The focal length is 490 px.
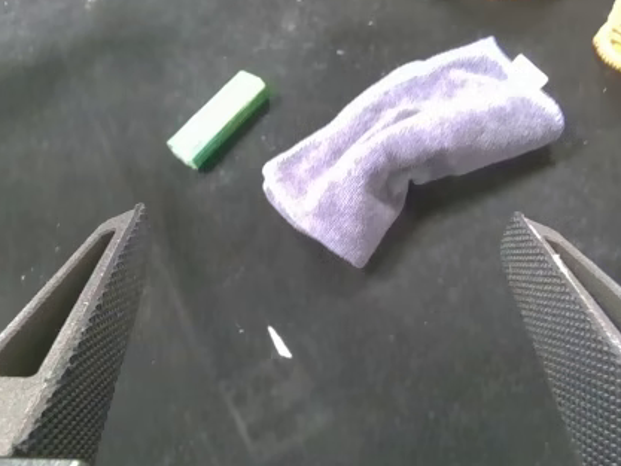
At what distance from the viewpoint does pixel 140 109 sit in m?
0.398

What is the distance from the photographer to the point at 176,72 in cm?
41.2

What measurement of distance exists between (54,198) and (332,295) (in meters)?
0.240

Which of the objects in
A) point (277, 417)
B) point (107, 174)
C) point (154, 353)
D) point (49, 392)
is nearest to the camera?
point (49, 392)

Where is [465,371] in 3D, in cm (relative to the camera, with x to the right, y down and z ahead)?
(7.9, 7.1, 24.9)

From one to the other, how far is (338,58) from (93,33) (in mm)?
256

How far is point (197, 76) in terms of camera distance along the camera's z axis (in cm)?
40.3

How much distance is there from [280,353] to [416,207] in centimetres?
12.0

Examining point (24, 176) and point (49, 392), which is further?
point (24, 176)

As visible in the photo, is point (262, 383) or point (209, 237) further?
point (209, 237)

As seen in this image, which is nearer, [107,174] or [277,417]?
[277,417]

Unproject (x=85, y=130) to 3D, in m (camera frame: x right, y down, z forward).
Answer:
(-0.189, -0.086, 0.400)

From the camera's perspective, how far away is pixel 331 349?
0.270 m

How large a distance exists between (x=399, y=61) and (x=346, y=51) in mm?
45

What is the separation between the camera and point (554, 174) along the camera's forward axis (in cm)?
29.2

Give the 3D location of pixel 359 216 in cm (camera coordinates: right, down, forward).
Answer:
(2.7, -0.9, 27.1)

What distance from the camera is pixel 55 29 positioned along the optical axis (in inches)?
19.09

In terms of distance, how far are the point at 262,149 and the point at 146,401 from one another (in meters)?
0.186

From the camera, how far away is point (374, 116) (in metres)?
0.302

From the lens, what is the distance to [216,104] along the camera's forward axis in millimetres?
359

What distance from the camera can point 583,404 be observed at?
0.293ft

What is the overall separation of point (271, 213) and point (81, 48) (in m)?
0.288

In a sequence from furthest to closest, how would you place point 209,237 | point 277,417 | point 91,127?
point 91,127, point 209,237, point 277,417
